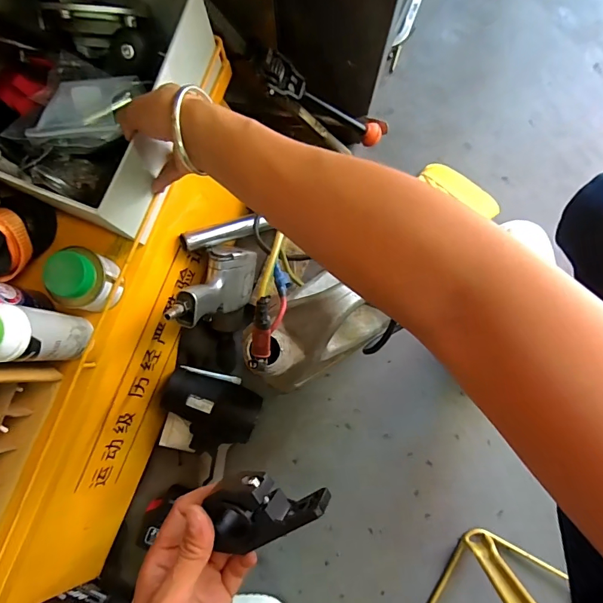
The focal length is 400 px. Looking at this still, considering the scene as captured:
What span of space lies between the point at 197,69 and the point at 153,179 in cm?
12.6

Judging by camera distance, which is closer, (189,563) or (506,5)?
(189,563)

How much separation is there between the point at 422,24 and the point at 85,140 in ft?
2.148

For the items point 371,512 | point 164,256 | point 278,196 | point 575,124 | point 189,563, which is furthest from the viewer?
point 575,124

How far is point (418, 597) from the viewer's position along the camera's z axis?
641mm

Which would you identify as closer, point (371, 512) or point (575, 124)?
point (371, 512)

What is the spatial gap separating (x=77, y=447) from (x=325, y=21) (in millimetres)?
678

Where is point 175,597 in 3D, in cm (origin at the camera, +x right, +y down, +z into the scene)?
(-6.9, 16.3, 20.2)

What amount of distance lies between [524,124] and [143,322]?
725 millimetres

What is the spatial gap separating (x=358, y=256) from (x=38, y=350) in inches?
12.44

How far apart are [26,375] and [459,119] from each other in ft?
2.533

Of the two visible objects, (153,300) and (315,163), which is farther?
(153,300)

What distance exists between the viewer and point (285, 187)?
257 mm

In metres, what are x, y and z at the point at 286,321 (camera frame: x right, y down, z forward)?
(-0.018, 0.024, 0.452)

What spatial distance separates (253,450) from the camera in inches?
26.18

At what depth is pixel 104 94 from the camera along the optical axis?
405mm

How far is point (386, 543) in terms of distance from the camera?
2.166 ft

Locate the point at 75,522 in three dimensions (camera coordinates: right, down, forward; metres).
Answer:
(-0.349, 0.340, 0.567)

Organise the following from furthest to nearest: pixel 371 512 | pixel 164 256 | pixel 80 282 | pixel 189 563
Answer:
pixel 371 512 → pixel 164 256 → pixel 80 282 → pixel 189 563

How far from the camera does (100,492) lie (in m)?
0.587

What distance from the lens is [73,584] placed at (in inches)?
23.83

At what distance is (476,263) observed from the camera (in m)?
0.183

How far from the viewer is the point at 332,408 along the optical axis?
0.691 m
